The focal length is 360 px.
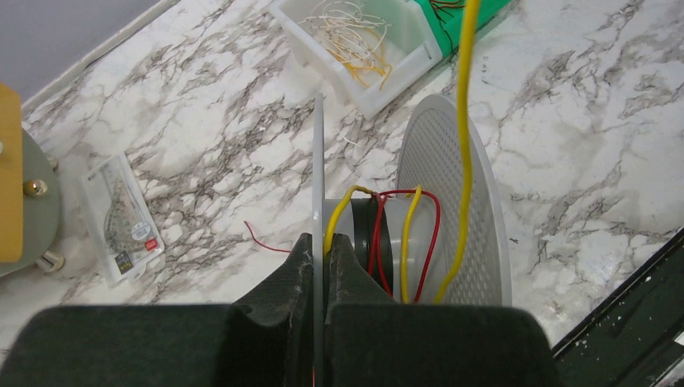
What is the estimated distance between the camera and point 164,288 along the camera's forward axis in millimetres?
421

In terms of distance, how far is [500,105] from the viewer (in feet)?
1.376

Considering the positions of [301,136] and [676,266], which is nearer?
[676,266]

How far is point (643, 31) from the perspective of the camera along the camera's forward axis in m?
0.417

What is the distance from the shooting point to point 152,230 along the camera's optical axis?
0.446 m

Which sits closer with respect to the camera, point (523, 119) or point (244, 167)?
point (523, 119)

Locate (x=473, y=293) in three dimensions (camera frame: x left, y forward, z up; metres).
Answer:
(-0.052, 0.140, -0.039)

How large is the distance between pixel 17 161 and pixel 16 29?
25.7 centimetres

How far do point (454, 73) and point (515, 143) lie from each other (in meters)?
0.119

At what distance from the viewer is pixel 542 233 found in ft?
1.195

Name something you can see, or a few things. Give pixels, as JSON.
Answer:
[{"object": "loose red wire", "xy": [259, 243]}, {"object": "clear plastic spool", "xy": [453, 192]}]

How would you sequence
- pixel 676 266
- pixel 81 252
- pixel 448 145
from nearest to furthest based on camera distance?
pixel 448 145 < pixel 676 266 < pixel 81 252

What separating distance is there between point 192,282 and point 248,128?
0.206 meters

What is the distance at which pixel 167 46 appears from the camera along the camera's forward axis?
0.556m

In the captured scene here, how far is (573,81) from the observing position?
0.413 m

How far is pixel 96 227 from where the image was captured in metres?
0.464

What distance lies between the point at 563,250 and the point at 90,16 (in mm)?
728

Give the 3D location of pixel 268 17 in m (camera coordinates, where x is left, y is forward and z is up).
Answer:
(0.110, 0.536, 0.264)
